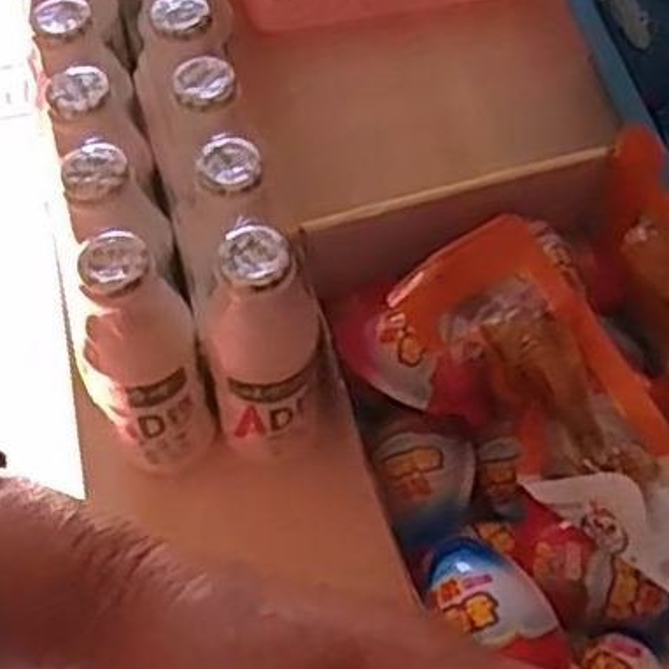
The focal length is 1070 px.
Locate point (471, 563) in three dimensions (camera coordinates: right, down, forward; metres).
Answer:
(0.055, 0.092, 0.450)

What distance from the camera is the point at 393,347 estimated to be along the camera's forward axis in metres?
0.483

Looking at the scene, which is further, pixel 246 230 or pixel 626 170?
pixel 626 170

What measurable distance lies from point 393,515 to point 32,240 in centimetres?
150.1

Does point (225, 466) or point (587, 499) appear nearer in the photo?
point (587, 499)

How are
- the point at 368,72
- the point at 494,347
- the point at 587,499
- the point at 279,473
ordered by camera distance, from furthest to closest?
the point at 368,72 → the point at 279,473 → the point at 494,347 → the point at 587,499

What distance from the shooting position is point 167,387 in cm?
47.1

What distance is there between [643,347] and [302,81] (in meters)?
0.283

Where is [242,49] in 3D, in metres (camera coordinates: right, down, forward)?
(-0.059, -0.183, 0.676)

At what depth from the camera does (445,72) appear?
672 millimetres

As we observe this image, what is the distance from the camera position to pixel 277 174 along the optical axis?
27.22 inches

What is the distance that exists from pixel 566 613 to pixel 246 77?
1.300 feet

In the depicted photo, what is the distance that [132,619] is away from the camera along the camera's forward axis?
0.941ft

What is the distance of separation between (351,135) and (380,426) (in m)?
0.241

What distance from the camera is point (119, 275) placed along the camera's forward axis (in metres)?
0.426

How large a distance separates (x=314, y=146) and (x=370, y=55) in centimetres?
6.7

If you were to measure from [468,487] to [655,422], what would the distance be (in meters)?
0.086

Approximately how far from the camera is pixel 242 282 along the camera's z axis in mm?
430

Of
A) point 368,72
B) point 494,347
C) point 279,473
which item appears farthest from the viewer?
point 368,72

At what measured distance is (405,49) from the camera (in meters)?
0.674

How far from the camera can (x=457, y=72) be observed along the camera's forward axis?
0.672 metres

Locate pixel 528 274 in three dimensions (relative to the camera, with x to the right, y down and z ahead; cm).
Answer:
(8.7, -2.8, 49.6)

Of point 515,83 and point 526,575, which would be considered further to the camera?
point 515,83
